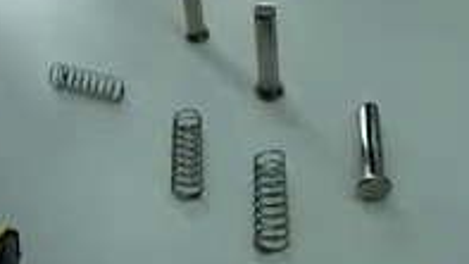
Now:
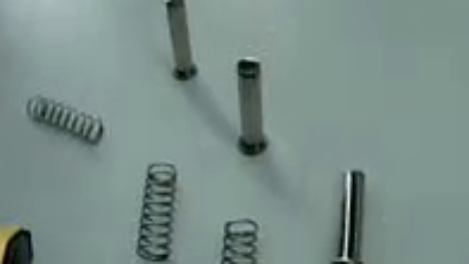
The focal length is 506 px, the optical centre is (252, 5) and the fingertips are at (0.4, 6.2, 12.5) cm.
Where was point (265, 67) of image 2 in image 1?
[279, 15]
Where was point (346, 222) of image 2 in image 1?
[366, 146]
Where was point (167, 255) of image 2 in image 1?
[199, 193]
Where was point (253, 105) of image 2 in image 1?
[269, 51]
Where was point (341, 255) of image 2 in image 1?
[366, 174]
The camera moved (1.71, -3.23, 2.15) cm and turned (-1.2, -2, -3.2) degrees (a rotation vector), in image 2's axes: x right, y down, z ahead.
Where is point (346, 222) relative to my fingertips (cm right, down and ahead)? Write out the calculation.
Match in image 1: (366, 146)
Lens distortion: too large to triangulate
Estimated depth ≈ 22.1 cm
Right of the camera ≈ 4.5 cm
Down from the camera ≈ 10.3 cm
From the fingertips = (right, down, depth) - fingertips = (4.5, 10.3, 22.1) - (0.4, 6.2, 12.5) = (4.1, 4.1, 9.6) cm
Between the fingers? no
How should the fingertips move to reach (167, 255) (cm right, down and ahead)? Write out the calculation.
Match in image 1: (199, 193)
Lens distortion: too large to triangulate
Estimated depth ≈ 21.6 cm
Right of the camera ≈ -4.0 cm
Down from the camera ≈ 11.8 cm
From the fingertips = (right, down, depth) - fingertips = (-4.0, 11.8, 21.6) - (0.4, 6.2, 12.5) = (-4.4, 5.6, 9.1) cm
Between the fingers? no
